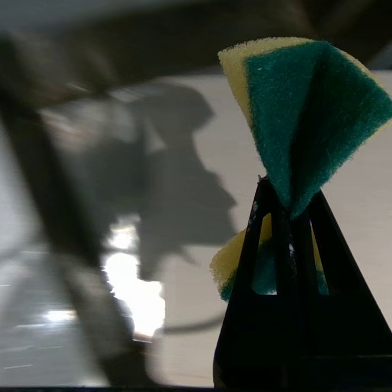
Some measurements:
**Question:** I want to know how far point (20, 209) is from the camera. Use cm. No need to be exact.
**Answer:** It's 35cm away.

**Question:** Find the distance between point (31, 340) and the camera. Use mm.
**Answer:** Depth: 343mm.

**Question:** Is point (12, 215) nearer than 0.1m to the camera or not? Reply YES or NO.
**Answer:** NO.

